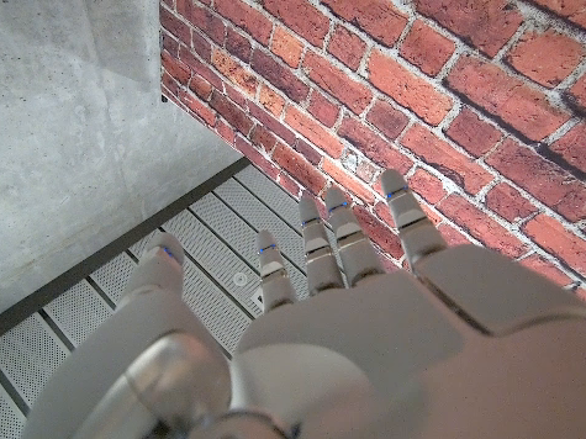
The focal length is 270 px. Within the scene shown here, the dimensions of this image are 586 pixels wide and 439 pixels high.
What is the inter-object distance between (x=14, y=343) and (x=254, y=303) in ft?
3.223

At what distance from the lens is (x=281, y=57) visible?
68.0cm

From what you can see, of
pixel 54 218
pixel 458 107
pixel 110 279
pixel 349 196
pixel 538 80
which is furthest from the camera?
pixel 110 279

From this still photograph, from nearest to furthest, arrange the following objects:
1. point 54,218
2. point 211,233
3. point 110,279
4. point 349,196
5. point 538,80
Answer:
point 538,80 < point 349,196 < point 54,218 < point 110,279 < point 211,233

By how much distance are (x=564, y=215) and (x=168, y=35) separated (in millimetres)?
1099

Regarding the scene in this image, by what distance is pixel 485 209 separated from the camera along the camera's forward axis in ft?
1.948

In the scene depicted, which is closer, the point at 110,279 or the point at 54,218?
the point at 54,218

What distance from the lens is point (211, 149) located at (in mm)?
1603

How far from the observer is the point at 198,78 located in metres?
0.897

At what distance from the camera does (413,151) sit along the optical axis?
0.615m

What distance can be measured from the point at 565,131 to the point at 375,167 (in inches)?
12.96

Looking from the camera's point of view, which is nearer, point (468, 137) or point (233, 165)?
point (468, 137)

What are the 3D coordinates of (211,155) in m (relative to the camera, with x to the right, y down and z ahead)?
(-0.492, -0.350, 1.640)

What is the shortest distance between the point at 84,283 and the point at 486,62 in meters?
1.579

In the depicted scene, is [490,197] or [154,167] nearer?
[490,197]

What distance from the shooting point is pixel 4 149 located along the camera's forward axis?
2.566 feet

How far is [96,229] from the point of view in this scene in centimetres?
124.9

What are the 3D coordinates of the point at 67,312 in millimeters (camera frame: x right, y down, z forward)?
(-981, 372, 1148)

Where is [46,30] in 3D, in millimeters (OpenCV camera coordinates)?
(-654, -460, 713)

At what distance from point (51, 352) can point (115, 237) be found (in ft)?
1.687

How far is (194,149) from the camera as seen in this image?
1.480 metres

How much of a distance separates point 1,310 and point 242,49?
1.355 m

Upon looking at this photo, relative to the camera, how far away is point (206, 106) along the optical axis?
0.943 m
